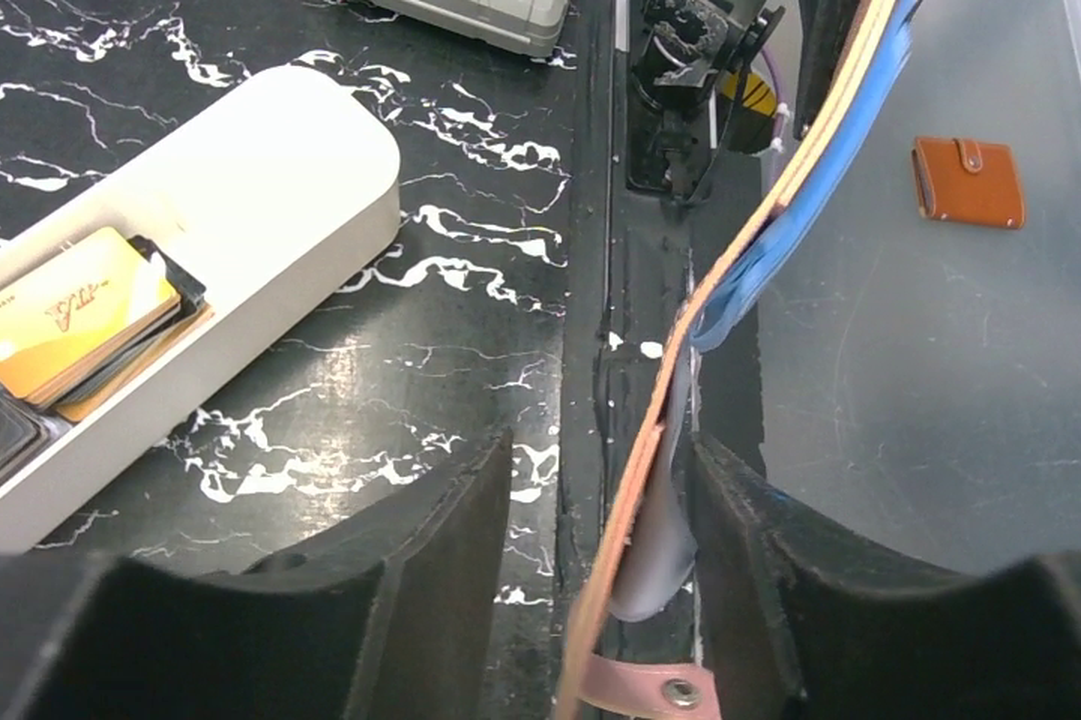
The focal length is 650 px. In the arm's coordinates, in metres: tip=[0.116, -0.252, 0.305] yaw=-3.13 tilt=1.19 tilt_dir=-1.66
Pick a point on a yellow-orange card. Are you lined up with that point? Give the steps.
Yellow-orange card: at (83, 300)
Spot straight below the gripper: (485, 524)
Gap right in the image ≈ -0.222 m
Gap up in the image ≈ 0.106 m
Image right, in the arm's axes = (cos(yaw), sin(yaw)) = (cos(-3.13), sin(-3.13)) = (-1.000, -0.012)
Image up, in the arm's axes = (-sin(yaw), cos(yaw)) = (0.012, -1.000)
Move = gap right × image right + gap up × image up = -0.222 × (-1.000, -0.012) + 0.106 × (0.012, -1.000) = (0.223, -0.103) m
New position = tip + move = (0.116, -0.252) + (0.223, -0.103) = (0.339, -0.355) m
Distance to move = √(0.223² + (-0.103)²) = 0.246 m
Lined up (within 0.02 m)? 0.246 ≥ 0.02, so no
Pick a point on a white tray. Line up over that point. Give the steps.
White tray: at (258, 194)
Spot straight below the gripper: (485, 524)
Gap right in the image ≈ -0.163 m
Gap up in the image ≈ 0.210 m
Image right, in the arm's axes = (cos(yaw), sin(yaw)) = (cos(-3.13), sin(-3.13)) = (-1.000, -0.012)
Image up, in the arm's axes = (-sin(yaw), cos(yaw)) = (0.012, -1.000)
Move = gap right × image right + gap up × image up = -0.163 × (-1.000, -0.012) + 0.210 × (0.012, -1.000) = (0.166, -0.208) m
New position = tip + move = (0.116, -0.252) + (0.166, -0.208) = (0.282, -0.460) m
Distance to move = √(0.166² + (-0.208)²) = 0.266 m
Lined up before the move (within 0.02 m)? 0.266 ≥ 0.02, so no
